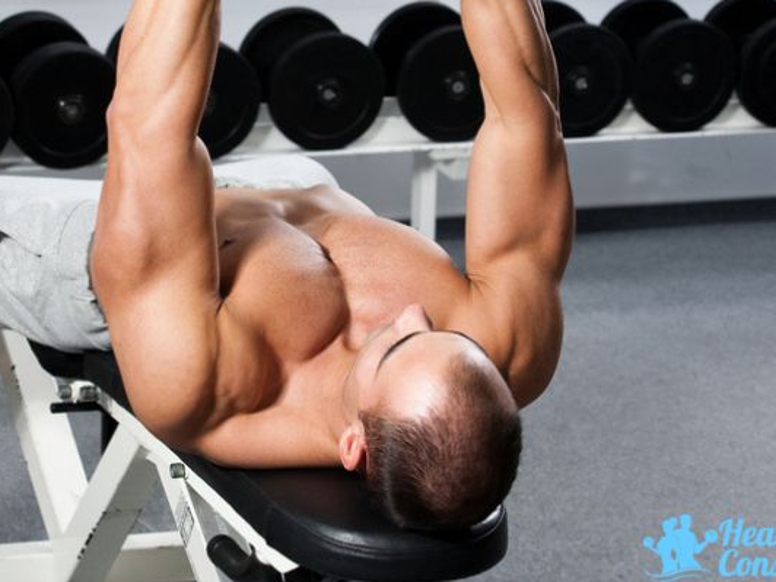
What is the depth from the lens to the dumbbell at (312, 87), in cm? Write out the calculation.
Edge pixels: (246, 58), (378, 58)
Physical span parallel to the image plane: about 27.7 cm
Apparent span = 378 - 246 = 132 px
Focal length: about 1800 px
Distance = focal length * physical span / apparent span = 1800 * 27.7 / 132 = 377.7 cm
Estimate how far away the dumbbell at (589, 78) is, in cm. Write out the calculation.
Edge pixels: (581, 19), (596, 134)
Physical span parallel to the image plane: about 25.6 cm
Apparent span = sqrt((596 - 581)^2 + (134 - 19)^2) = 116 px
Distance = focal length * physical span / apparent span = 1800 * 25.6 / 116 = 397.2 cm
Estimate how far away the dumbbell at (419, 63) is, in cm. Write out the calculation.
Edge pixels: (406, 4), (450, 142)
Physical span parallel to the image plane: about 31.2 cm
Apparent span = sqrt((450 - 406)^2 + (142 - 4)^2) = 145 px
Distance = focal length * physical span / apparent span = 1800 * 31.2 / 145 = 387.3 cm
